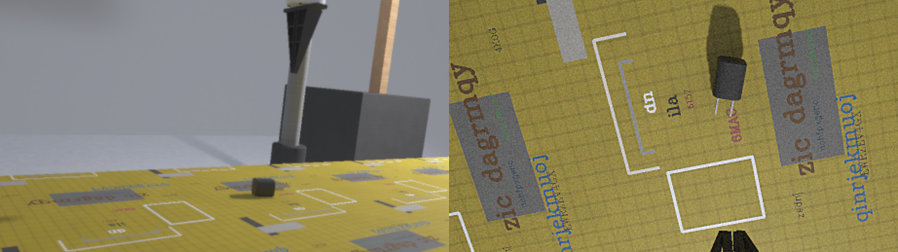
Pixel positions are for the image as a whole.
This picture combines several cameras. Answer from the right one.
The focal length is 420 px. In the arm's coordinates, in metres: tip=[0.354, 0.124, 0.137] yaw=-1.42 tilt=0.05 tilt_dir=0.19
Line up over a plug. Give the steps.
Plug: at (728, 80)
Spot straight below the gripper: (717, 103)
Error right in the image ≈ 0.008 m
Error up in the image ≈ 0.026 m
Image right, in the arm's axes = (cos(yaw), sin(yaw)) = (cos(-1.42), sin(-1.42)) = (0.150, -0.989)
Image up, in the arm's axes = (-sin(yaw), cos(yaw)) = (0.989, 0.150)
Move = error right · image right + error up · image up = 0.008 · (0.150, -0.989) + 0.026 · (0.989, 0.150) = (0.027, -0.004) m
New position = tip + move = (0.354, 0.124) + (0.027, -0.004) = (0.381, 0.120) m
Distance to move = √(0.027² + (-0.004)²) = 0.027 m
Lined up to begin with (within 0.02 m)? 0.027 ≥ 0.02, so no
